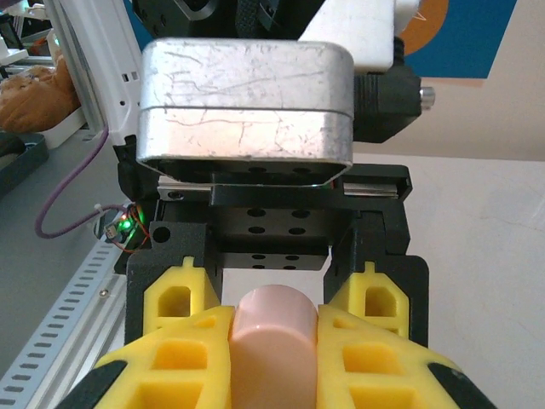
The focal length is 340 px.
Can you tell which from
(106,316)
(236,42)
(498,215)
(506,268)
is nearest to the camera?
(236,42)

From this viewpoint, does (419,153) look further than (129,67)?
Yes

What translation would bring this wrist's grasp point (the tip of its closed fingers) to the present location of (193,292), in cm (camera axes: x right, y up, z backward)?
(-2.6, 0.5, -1.4)

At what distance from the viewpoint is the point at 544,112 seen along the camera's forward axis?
2.224 ft

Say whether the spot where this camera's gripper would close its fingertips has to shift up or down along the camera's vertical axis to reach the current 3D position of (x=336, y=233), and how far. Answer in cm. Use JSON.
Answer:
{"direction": "up", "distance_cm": 2.2}

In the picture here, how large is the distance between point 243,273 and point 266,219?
308 mm

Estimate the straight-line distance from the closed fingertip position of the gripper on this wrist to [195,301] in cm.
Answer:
2.9

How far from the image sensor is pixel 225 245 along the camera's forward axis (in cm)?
15.1

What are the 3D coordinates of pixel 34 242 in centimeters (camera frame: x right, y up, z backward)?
(-32.9, -5.3, -46.1)

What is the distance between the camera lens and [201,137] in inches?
2.57

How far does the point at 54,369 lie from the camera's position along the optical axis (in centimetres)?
32.2

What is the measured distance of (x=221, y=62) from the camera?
62mm

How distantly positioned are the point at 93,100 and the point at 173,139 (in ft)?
2.37

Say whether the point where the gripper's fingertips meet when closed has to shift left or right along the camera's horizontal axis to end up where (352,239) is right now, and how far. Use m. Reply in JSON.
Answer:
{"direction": "right", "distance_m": 0.027}

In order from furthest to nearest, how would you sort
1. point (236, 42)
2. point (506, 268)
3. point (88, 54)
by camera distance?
point (506, 268) → point (88, 54) → point (236, 42)

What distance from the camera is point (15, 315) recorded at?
37.0 cm

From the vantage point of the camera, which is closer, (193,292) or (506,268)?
(193,292)

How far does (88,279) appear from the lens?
1.350 feet

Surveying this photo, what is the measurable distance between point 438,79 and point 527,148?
0.912ft

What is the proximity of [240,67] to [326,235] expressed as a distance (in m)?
0.09

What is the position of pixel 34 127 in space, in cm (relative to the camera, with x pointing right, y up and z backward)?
(-44.2, 14.4, -61.9)

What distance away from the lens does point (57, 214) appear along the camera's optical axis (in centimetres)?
50.7

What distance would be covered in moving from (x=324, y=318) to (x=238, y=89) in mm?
56

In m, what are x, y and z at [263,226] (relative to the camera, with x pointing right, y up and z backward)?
(-0.003, -0.008, -0.130)

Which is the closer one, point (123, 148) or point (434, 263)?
point (123, 148)

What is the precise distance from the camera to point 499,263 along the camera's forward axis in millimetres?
432

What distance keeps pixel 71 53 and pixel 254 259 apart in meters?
0.64
